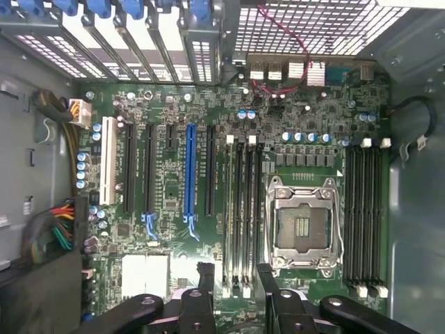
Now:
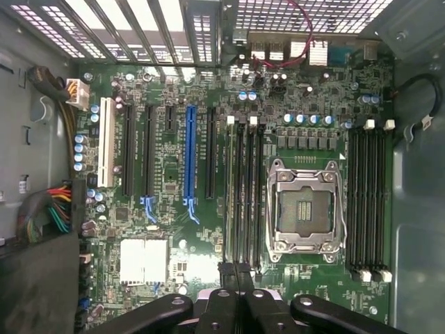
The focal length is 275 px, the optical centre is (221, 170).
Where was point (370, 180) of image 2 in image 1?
[367, 197]
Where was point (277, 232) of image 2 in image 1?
[275, 248]
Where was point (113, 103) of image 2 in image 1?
[115, 122]
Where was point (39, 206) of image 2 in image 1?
[43, 227]
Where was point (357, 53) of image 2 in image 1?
[354, 72]
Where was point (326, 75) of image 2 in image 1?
[324, 94]
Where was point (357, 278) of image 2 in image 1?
[353, 293]
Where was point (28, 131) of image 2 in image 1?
[32, 153]
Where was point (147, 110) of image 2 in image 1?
[148, 128]
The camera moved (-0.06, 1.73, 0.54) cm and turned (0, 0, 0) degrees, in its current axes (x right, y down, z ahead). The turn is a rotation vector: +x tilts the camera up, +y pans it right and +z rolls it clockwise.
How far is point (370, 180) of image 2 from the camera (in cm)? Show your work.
Same point in image 1: (367, 197)
Lens distortion: small
Without the rotation = (367, 197) rotated by (0, 0, 0) degrees = (367, 197)
Shift in y = 197 - 180 = 17 px
Pixels from centre = 197 - 170 = 27 px
Depth = (focal length * move down - pixels from centre * move ahead) / shift = (275 * 1.73 - 27 * 0.54) / 17 = (475.75 - 14.58) / 17 = 461.17 / 17 = 27.1 cm
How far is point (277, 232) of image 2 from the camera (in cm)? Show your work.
Same point in image 1: (275, 248)
Lens distortion: small
Without the rotation = (275, 248) rotated by (0, 0, 0) degrees = (275, 248)
Shift in y = 248 - 232 = 16 px
Pixels from centre = 248 - 170 = 78 px
Depth = (focal length * move down - pixels from centre * move ahead) / shift = (275 * 1.73 - 78 * 0.54) / 16 = (475.75 - 42.12) / 16 = 433.63 / 16 = 27.1 cm
